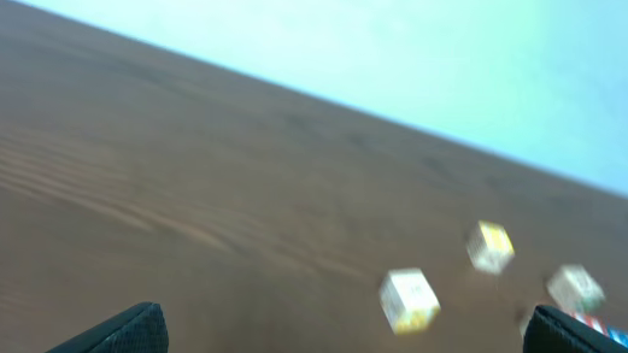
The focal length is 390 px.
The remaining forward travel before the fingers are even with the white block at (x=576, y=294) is 0.206 meters.
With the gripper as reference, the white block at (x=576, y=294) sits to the right.
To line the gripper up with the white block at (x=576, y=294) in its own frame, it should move 0.215 meters right and 0.174 meters down.
